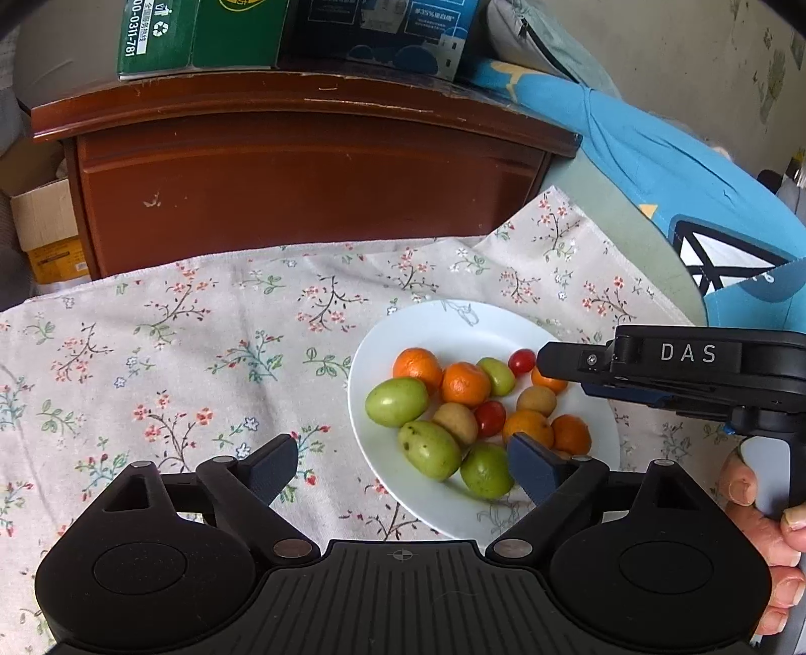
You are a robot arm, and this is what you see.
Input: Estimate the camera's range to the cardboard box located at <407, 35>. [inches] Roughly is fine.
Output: The cardboard box located at <407, 35> sits about 14 in away.
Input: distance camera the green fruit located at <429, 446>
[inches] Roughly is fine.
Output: 8 in, roughly.
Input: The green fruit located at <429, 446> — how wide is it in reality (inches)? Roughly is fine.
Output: It measures about 1 in.
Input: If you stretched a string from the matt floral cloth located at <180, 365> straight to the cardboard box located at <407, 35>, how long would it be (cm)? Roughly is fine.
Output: About 47 cm, straight-line.
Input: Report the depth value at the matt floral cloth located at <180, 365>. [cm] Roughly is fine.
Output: 22 cm, roughly.
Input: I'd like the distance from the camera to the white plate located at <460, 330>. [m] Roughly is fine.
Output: Looks like 0.30 m.
